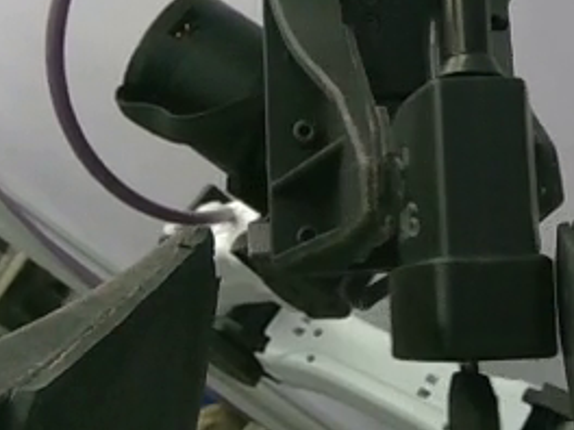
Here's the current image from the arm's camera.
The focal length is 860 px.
If I'm looking through this camera, how far away is the spot at pixel (159, 153), in metres?
0.807m.

Could you check which is nearer to the camera, the spot at pixel (301, 20) or the spot at pixel (90, 29)?
The spot at pixel (301, 20).

The spot at pixel (29, 144) nearer to the lens than the spot at pixel (416, 272)?
No.

Depth estimate for the spot at pixel (485, 155), please. Report lengths in metres.
0.139m.

The spot at pixel (520, 57) — depth, in metres?
0.717m.

